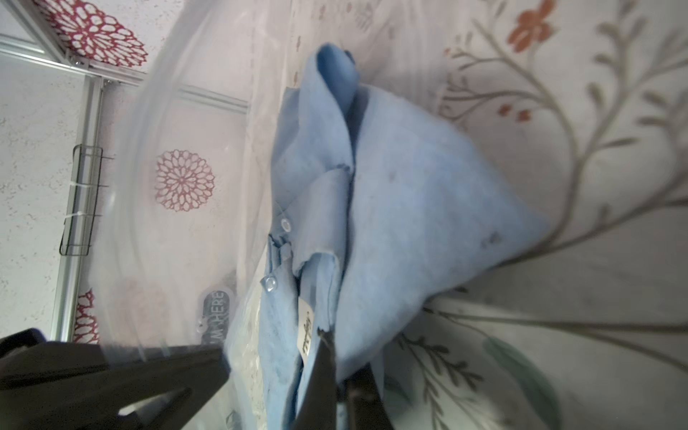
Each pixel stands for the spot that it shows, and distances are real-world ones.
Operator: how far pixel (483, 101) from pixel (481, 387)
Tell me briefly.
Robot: They're about 0.093 m apart.
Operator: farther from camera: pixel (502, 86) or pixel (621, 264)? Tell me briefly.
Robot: Probably pixel (502, 86).
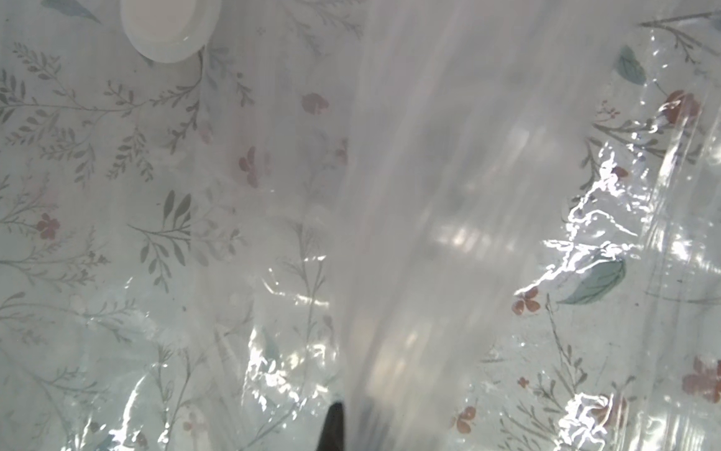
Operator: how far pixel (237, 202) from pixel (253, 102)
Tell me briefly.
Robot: They're about 0.045 m apart.
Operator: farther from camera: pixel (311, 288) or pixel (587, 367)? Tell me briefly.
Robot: Probably pixel (311, 288).
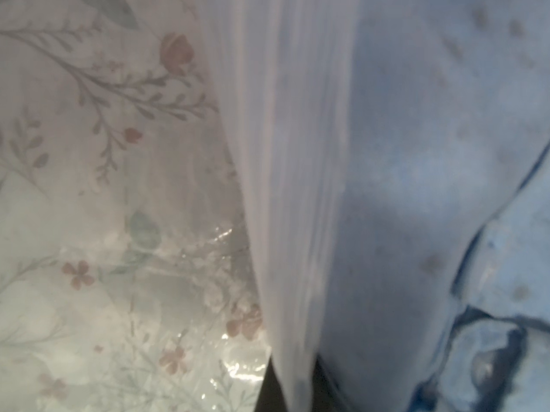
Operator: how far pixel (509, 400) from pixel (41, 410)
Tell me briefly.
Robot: They're about 0.193 m apart.
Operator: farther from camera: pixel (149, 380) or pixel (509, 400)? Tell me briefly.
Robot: Probably pixel (149, 380).
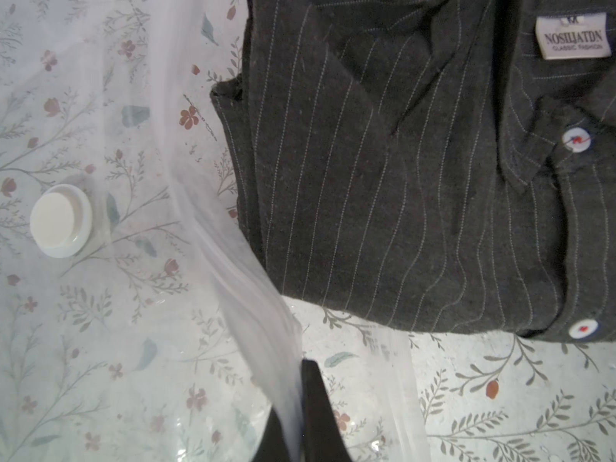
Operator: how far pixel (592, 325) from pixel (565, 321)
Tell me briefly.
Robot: They're about 0.012 m apart.
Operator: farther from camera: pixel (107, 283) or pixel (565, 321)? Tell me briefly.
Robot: Probably pixel (107, 283).
